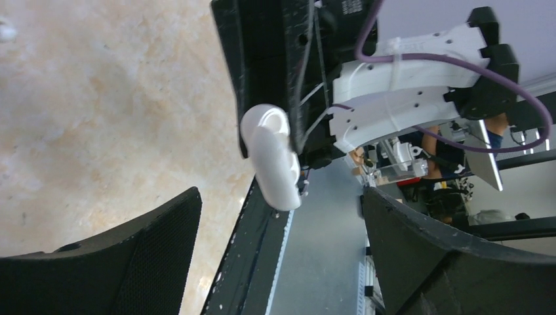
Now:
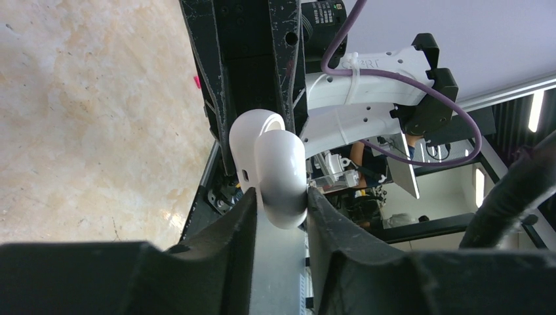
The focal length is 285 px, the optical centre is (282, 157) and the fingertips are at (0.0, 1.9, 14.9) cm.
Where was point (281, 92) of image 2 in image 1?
[289, 88]
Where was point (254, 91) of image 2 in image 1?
[277, 86]
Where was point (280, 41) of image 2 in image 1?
[292, 43]
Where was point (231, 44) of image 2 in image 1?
[257, 46]
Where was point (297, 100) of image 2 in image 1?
[311, 93]
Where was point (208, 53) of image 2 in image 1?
[232, 57]
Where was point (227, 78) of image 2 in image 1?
[248, 77]
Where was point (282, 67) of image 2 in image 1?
[292, 66]
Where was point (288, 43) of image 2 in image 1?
[299, 44]
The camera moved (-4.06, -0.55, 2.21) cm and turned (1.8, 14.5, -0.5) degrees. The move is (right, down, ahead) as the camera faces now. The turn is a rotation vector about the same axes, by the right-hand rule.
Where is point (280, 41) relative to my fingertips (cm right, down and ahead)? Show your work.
In image 1: (292, 43)
Lens distortion: small
Without the rotation = (292, 43) rotated by (-1.8, -14.5, 0.5) degrees = (220, 51)
Disparity in x = 220 - 280 = -60 px
Pixels from centre = 220 - 282 = -62 px
Depth = (focal length * move right - pixels from centre * move ahead) / disparity = (285 * (-4.06) - (-62) * 2.21) / (-60) = (-1157.1 - (-137.02)) / (-60) = -1020.08 / (-60) = 17.0 cm
Right of the camera = (x - centre x) * depth / focal length = (280 - 282) * 17.0 / 285 = -0.1 cm
Down from the camera = (y - centre y) * depth / focal length = (41 - 157) * 17.0 / 285 = -6.9 cm
Offset = (right, down, depth) - fingertips = (-0.1, -6.9, 17.0) - (0.0, 1.9, 14.9) = (-0.1, -8.8, 2.1) cm
Would closing now pinch that exact spot? no
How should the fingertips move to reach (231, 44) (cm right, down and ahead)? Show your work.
In image 1: (257, 46)
Lens distortion: small
Without the rotation = (257, 46) rotated by (-1.8, -14.5, 0.5) degrees = (183, 50)
Disparity in x = 183 - 231 = -48 px
Pixels from centre = 183 - 282 = -99 px
Depth = (focal length * move right - pixels from centre * move ahead) / disparity = (285 * (-4.06) - (-99) * 2.21) / (-48) = (-1157.1 - (-218.79)) / (-48) = -938.31 / (-48) = 19.5 cm
Right of the camera = (x - centre x) * depth / focal length = (231 - 282) * 19.5 / 285 = -3.5 cm
Down from the camera = (y - centre y) * depth / focal length = (44 - 157) * 19.5 / 285 = -7.7 cm
Offset = (right, down, depth) - fingertips = (-3.5, -7.7, 19.5) - (0.0, 1.9, 14.9) = (-3.5, -9.6, 4.6) cm
Would closing now pinch that exact spot? no
